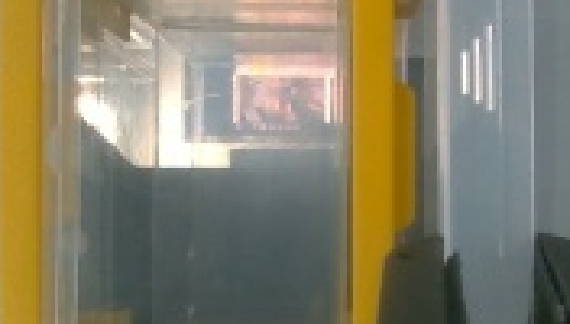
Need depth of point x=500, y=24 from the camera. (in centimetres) That's 8.9 centimetres.
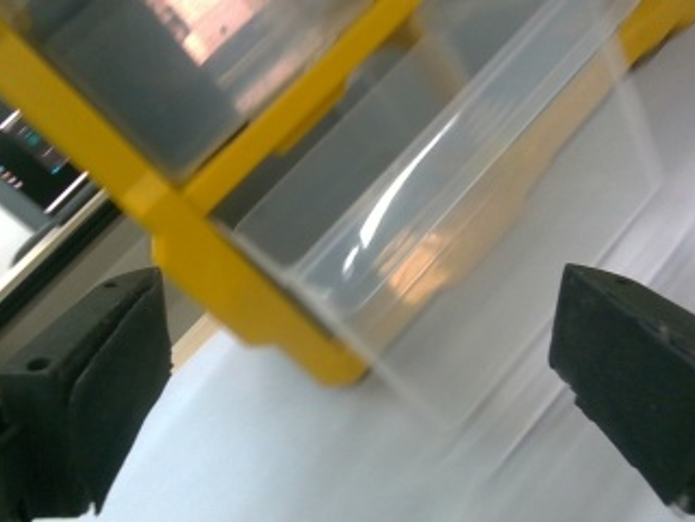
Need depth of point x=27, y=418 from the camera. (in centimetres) That's 5.9 centimetres.
